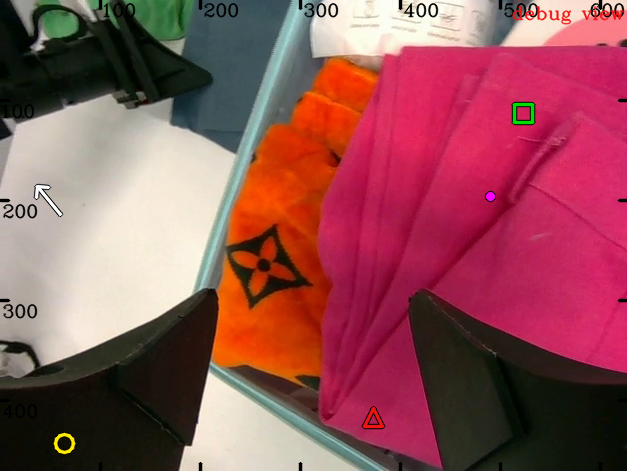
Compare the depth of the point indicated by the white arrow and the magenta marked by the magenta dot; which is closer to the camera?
the magenta marked by the magenta dot
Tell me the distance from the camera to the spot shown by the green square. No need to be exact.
roughly 208 mm
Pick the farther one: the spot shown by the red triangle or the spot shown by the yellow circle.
the spot shown by the red triangle
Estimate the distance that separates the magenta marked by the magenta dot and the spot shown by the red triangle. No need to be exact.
roughly 149 mm
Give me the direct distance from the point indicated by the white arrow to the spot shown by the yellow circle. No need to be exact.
roughly 728 mm
